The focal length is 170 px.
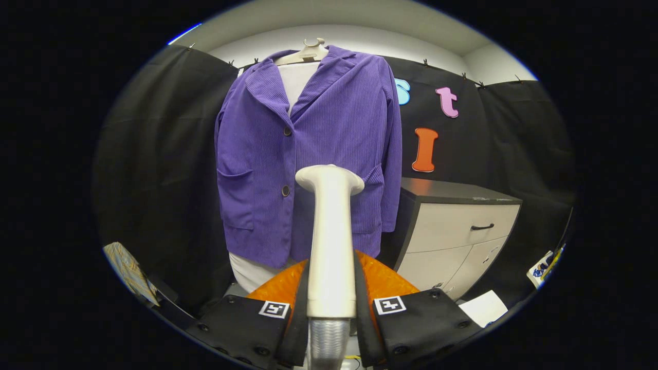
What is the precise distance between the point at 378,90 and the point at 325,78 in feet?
0.39

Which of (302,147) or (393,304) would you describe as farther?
(302,147)

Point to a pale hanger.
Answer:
(306,52)

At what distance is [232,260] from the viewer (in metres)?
0.40

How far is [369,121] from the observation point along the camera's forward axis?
0.30 metres

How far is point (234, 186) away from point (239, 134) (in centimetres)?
13.7

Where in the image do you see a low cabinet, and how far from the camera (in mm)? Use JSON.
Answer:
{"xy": [452, 231], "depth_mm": 361}

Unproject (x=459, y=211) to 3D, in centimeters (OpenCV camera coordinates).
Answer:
(32.5, 6.0, 34.2)

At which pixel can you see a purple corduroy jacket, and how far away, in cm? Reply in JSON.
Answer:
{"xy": [313, 154], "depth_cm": 30.9}

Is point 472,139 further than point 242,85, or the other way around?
point 472,139

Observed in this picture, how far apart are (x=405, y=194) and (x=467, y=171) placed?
0.95 metres

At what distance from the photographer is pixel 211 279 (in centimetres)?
76.2

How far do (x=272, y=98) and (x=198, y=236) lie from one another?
0.99 metres

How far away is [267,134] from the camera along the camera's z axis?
31.1 centimetres

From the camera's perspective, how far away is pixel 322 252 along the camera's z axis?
0.12m

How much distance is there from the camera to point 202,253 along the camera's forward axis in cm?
75.5

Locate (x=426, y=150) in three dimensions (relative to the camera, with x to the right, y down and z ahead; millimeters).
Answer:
(586, -295, 915)

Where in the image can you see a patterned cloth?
(128, 270)

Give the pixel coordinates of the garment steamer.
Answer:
(330, 231)

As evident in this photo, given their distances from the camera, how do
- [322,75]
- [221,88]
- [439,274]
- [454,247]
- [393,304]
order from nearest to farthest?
1. [393,304]
2. [322,75]
3. [454,247]
4. [439,274]
5. [221,88]

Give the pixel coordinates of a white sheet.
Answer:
[483,308]

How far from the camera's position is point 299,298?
0.242ft

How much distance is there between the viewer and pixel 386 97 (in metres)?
0.29
